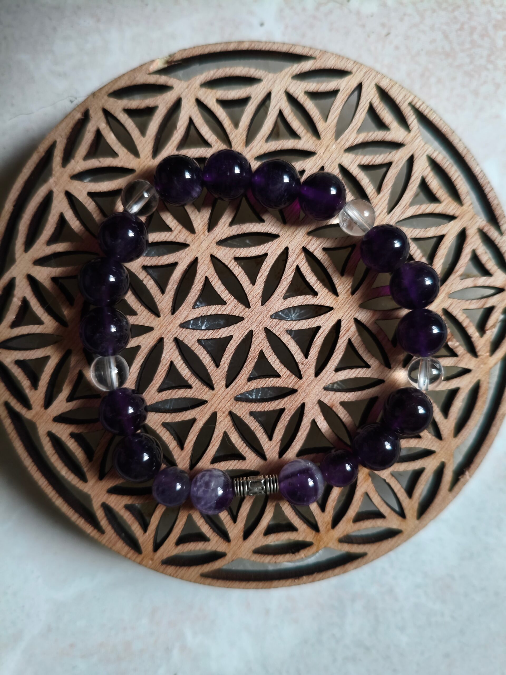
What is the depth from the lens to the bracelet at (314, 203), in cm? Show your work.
Edge pixels: (80, 332), (447, 332)
Physical size across the view ≈ 6.7 cm
Size in pixels = 447 - 80 = 367 px
Focal length ≈ 510 px
Depth = focal length * physical size / size in pixels = 510 * 6.7 / 367 = 9.3 cm
